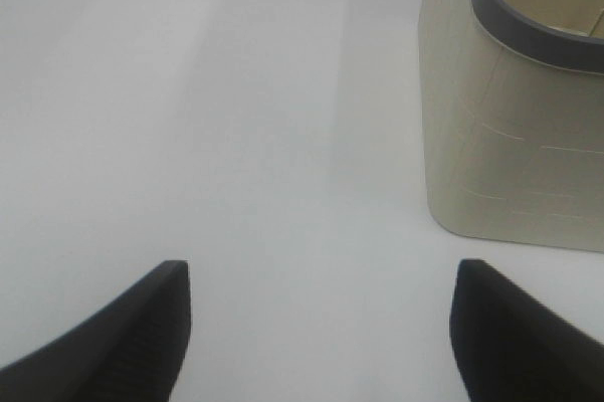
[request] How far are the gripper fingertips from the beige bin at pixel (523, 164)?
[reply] About 24 centimeters.
